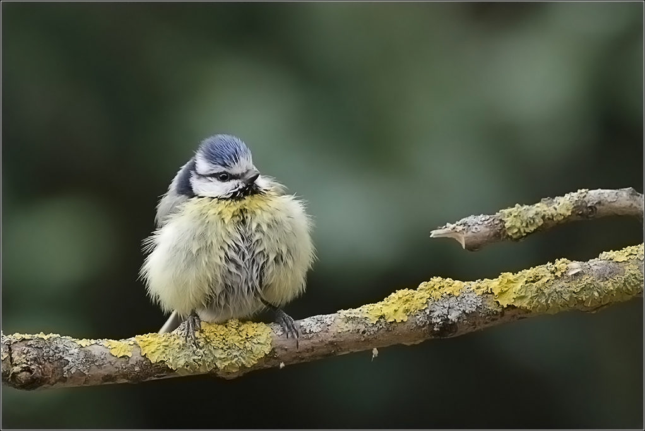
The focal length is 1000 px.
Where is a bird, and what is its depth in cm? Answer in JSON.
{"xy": [227, 242], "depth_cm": 34.7}
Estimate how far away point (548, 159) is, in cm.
42.8
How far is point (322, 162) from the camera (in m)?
0.414
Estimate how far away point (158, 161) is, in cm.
42.6
